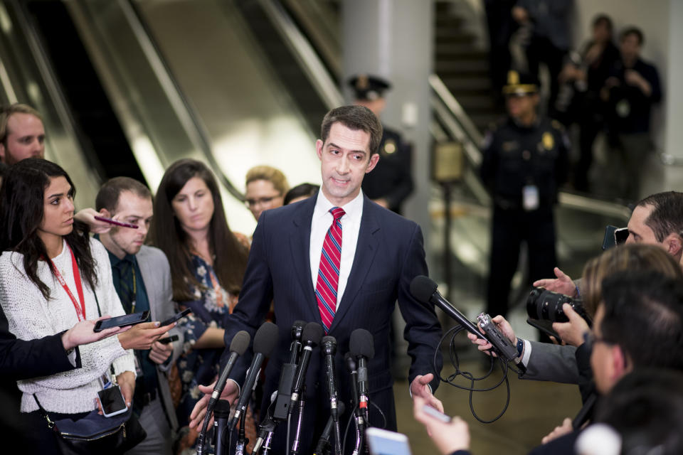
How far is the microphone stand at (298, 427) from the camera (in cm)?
207.2
